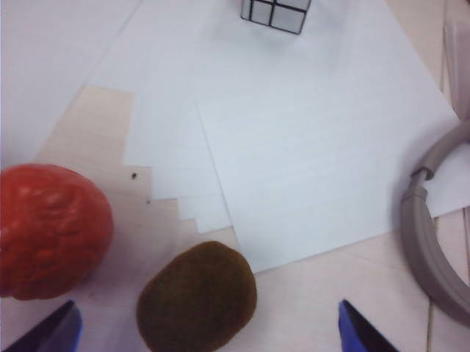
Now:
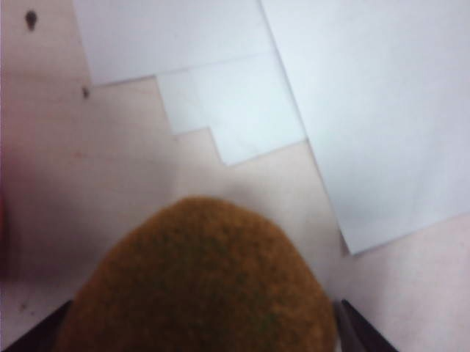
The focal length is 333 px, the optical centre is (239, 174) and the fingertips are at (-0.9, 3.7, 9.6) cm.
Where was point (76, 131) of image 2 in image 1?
[141, 216]
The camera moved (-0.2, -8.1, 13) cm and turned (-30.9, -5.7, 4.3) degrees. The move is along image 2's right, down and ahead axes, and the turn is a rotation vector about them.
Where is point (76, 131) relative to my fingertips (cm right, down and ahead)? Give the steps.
In image 1: (141, 216)
Lens distortion: small
Corrected for the turn = (141, 216) rotated by (30.9, 5.7, -4.3) degrees = (167, 36)
Shift in y = 36 - 131 = -95 px
Pixels from centre = 36 - 174 = -138 px
Depth = (focal length * move down - pixels from centre * move ahead) / shift = (333 * (-8.1) - (-138) * 13) / (-95) = (-2697.3 - (-1794)) / (-95) = -903.3 / (-95) = 9.5 cm
Right of the camera = (x - centre x) * depth / focal length = (76 - 239) * 9.5 / 333 = -4.7 cm
Down from the camera = (y - centre y) * depth / focal length = (131 - 174) * 9.5 / 333 = -1.2 cm
From the fingertips = (right, down, depth) - fingertips = (-4.7, -1.2, 9.5) - (-0.9, 3.7, 9.6) = (-3.8, -4.9, -0.1) cm
Between the fingers? no
